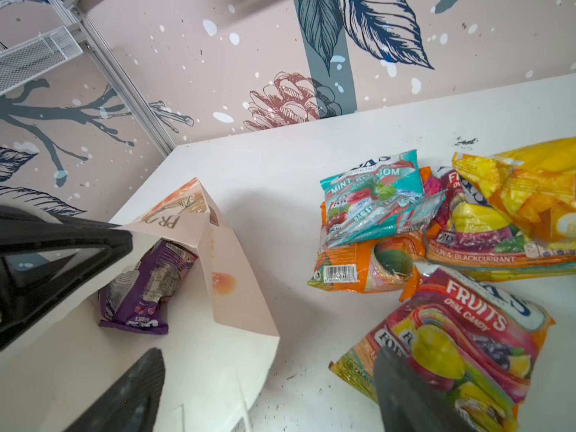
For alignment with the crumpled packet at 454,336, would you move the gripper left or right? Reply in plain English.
right
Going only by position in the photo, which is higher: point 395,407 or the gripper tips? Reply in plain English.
The gripper tips are higher in the photo.
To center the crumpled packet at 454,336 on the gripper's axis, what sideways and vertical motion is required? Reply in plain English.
The in-plane displacement from the gripper axis to the crumpled packet at 454,336 amounts to 14.0 cm to the right and 7.2 cm down.
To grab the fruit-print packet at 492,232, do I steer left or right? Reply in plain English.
Easy: right.
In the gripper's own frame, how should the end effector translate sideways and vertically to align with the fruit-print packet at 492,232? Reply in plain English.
Move 20.0 cm to the right and 2.4 cm down.
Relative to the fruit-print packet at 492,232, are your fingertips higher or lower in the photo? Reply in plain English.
In the photo, the fingertips appear lower than the fruit-print packet at 492,232.
